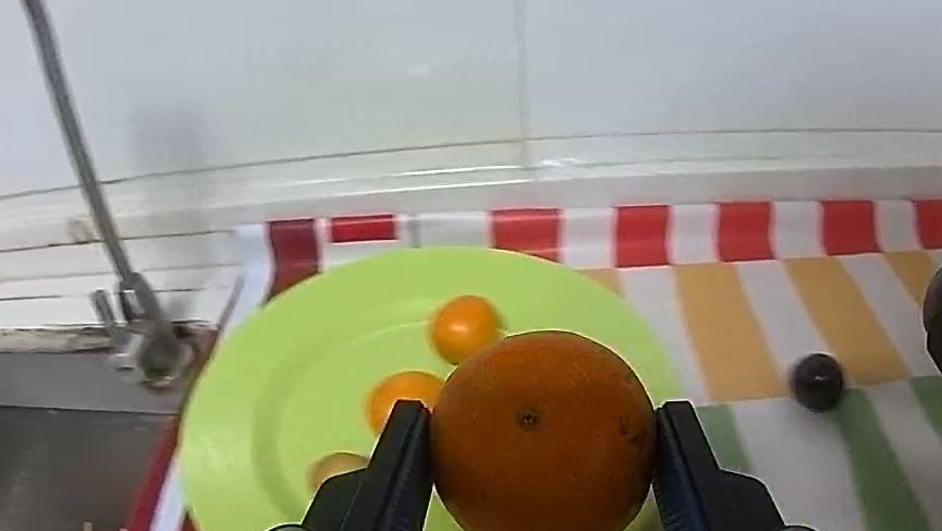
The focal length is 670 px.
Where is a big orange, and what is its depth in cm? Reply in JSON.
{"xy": [539, 430], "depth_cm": 10.5}
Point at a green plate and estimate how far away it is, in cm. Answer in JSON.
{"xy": [285, 385], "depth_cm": 30.1}
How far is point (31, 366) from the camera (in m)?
0.337
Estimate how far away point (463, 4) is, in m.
0.340
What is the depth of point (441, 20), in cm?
34.4
